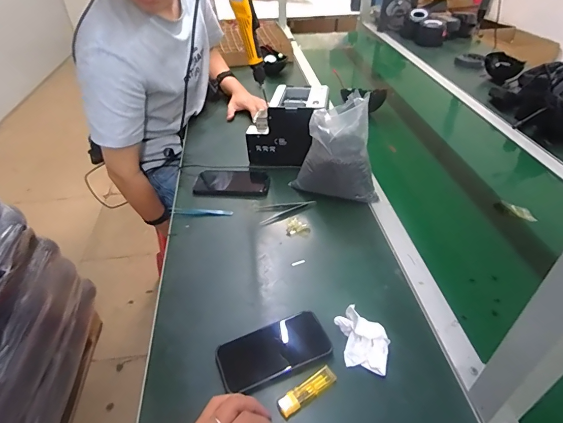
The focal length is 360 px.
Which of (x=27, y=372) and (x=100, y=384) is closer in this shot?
(x=27, y=372)

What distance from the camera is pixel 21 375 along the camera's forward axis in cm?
82.4

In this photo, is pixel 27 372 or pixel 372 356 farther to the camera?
pixel 27 372

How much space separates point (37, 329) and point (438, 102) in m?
1.688

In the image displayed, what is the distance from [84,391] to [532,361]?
51.96 inches

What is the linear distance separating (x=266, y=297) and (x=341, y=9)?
2.530 metres

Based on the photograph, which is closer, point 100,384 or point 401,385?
point 401,385

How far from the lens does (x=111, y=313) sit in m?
1.473

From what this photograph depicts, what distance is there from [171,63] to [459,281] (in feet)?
2.594

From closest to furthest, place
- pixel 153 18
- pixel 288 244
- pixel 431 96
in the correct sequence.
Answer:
pixel 288 244 → pixel 153 18 → pixel 431 96

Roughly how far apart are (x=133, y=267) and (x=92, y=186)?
2.491 feet

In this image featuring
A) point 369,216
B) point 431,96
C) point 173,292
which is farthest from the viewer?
point 431,96

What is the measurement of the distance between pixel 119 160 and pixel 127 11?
1.108 feet

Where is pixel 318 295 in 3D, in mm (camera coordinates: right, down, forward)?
(57, 131, 563)

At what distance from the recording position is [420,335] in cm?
50.2

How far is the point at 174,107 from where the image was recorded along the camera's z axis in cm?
100.1

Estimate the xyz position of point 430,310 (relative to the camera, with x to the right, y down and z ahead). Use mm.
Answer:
(224, 150, 545)

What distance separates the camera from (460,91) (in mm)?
1268

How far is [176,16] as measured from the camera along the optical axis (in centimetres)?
91.7

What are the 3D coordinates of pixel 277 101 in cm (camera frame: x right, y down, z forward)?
(-0.8, -24.8, 81.6)

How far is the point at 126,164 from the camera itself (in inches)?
35.95

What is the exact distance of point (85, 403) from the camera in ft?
3.834

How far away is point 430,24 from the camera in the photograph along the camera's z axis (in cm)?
159.0
